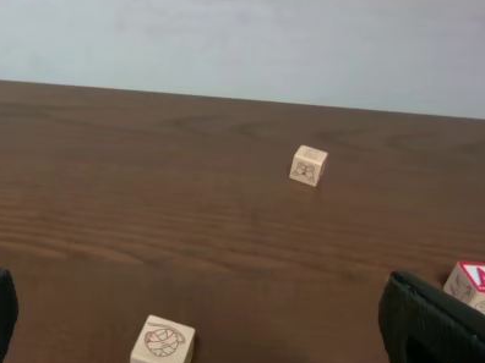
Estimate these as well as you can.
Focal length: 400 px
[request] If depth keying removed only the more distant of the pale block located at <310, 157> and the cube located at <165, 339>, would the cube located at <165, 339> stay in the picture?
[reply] yes
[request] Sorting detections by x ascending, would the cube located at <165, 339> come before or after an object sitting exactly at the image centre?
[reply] before
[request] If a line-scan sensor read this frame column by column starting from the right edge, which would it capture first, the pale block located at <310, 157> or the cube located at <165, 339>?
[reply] the pale block
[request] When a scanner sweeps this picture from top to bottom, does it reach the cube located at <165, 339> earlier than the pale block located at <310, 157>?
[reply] no
